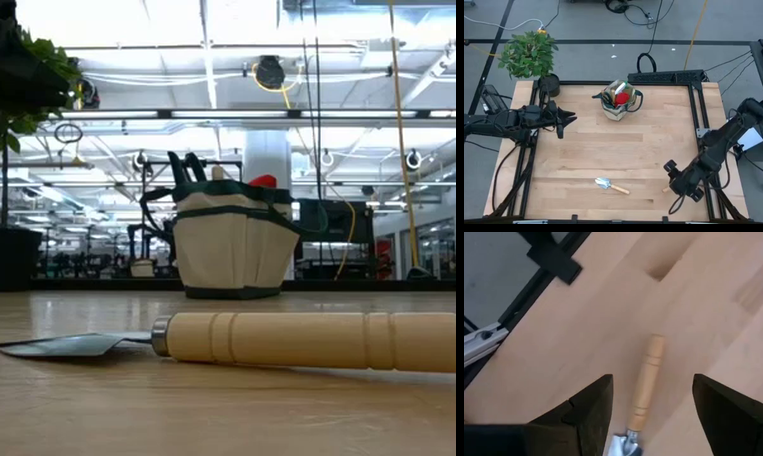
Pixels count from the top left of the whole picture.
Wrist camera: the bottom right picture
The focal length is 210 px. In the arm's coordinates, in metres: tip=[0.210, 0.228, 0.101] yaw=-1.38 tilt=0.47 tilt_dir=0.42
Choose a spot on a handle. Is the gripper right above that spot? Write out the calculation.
Handle: at (652, 384)
Where the gripper would land: (654, 374)
Error right in the image ≈ -0.003 m
Error up in the image ≈ -0.010 m
Image right, in the arm's axes = (cos(yaw), sin(yaw)) = (cos(-1.38), sin(-1.38)) = (0.190, -0.982)
Image up, in the arm's axes = (-sin(yaw), cos(yaw)) = (0.982, 0.190)
Move = error right · image right + error up · image up = -0.003 · (0.190, -0.982) + (-0.010) · (0.982, 0.190) = (-0.010, 0.001) m
New position = tip + move = (0.210, 0.228) + (-0.010, 0.001) = (0.200, 0.229) m
Length of the move = √((-0.010)² + 0.001²) = 0.010 m
Lined up (within 0.02 m)? 0.010 < 0.02, so yes
